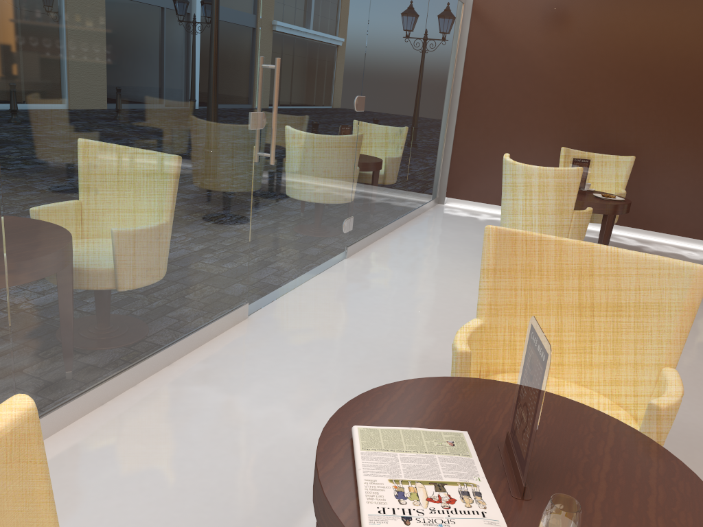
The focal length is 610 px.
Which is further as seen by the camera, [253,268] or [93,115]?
[253,268]

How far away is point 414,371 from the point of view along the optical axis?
3.29 m

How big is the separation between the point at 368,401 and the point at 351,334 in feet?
6.95

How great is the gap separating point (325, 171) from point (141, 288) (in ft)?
6.68

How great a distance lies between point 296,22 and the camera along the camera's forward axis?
365cm

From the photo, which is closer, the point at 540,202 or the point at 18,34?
the point at 18,34

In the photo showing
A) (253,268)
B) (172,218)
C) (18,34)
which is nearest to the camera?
(18,34)

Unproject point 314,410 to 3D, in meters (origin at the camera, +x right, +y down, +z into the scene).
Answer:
(-0.17, 0.68, 2.81)

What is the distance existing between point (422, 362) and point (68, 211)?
1.99 m

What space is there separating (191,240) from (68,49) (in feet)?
3.75

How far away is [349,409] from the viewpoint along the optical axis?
1.53 m

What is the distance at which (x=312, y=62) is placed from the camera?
3.95 metres

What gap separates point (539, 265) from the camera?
226 cm

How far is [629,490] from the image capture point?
1313mm

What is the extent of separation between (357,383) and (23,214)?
5.63 ft

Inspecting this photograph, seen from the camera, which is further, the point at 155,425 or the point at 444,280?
the point at 444,280

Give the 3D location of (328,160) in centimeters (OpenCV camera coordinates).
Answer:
(-17, -76, 450)

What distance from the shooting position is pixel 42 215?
7.21ft

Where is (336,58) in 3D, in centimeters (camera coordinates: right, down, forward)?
(-11, -144, 428)

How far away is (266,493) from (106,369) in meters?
0.97

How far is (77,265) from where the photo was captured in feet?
7.88

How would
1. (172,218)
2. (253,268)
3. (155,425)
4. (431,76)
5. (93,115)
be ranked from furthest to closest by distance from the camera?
(431,76)
(253,268)
(172,218)
(155,425)
(93,115)

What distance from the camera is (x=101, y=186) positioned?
96.0 inches
